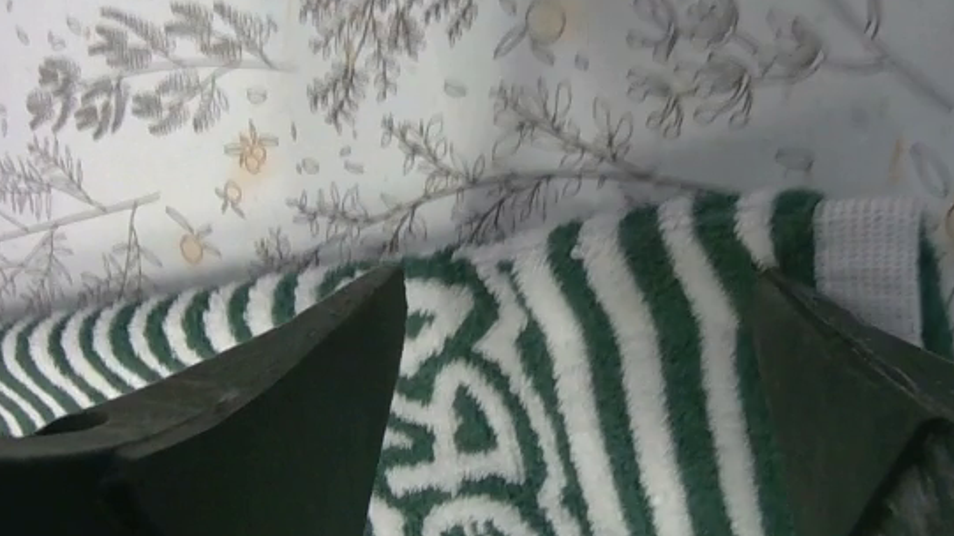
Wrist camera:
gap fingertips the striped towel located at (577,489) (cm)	5.9
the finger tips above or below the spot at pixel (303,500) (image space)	above
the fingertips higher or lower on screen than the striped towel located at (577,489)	higher
